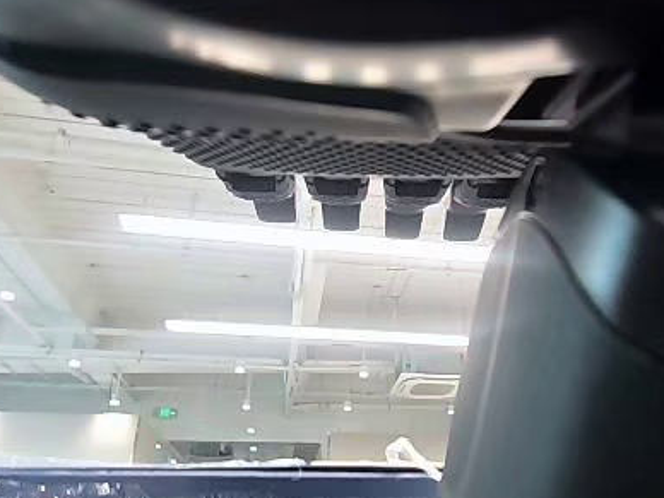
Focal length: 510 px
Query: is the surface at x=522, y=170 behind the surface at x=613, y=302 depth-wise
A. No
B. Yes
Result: B. Yes
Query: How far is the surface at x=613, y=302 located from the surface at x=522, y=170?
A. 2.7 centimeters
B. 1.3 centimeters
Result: A. 2.7 centimeters
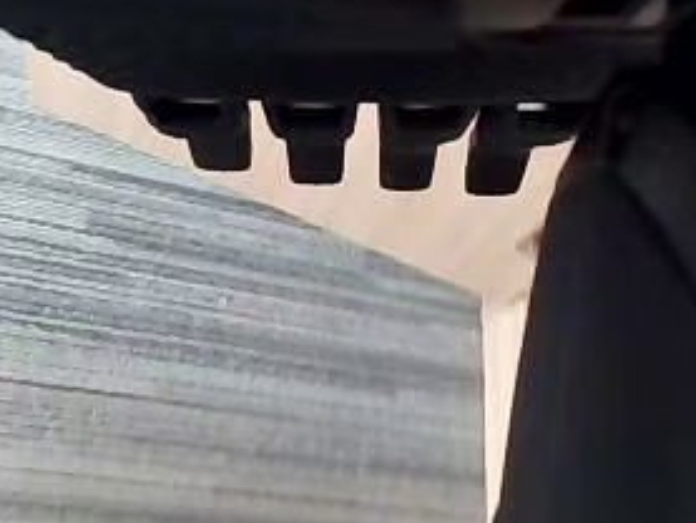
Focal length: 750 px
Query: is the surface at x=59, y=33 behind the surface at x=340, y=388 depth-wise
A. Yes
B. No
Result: B. No
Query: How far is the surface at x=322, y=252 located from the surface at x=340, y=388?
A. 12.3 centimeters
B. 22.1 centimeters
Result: A. 12.3 centimeters
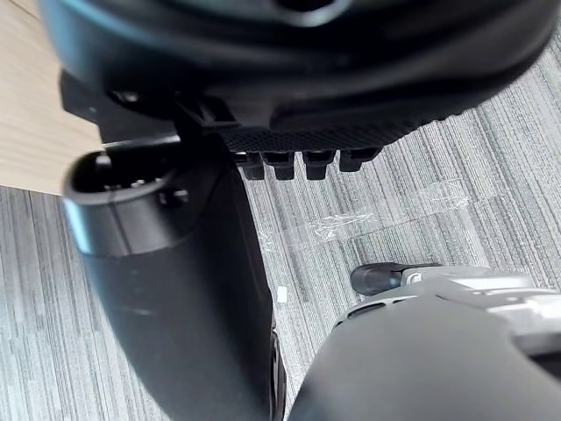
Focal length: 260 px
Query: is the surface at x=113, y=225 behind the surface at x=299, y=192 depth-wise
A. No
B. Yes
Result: A. No
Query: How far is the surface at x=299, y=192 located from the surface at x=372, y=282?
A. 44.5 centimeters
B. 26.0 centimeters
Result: B. 26.0 centimeters
